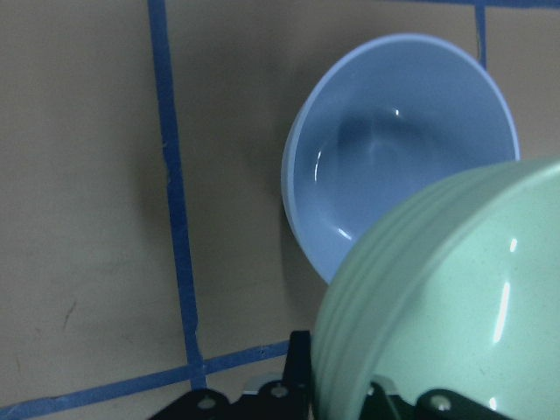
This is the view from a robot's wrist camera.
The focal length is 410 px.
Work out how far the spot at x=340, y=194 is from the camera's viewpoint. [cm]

Approximately 27.8 centimeters.

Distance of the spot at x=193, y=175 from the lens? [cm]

Approximately 25.7 centimeters.

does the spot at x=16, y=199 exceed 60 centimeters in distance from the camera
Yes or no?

No.

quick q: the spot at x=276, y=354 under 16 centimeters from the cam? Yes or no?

No.

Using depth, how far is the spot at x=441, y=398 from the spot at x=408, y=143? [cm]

Approximately 20.7 centimeters.

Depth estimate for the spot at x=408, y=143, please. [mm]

Approximately 282 millimeters.

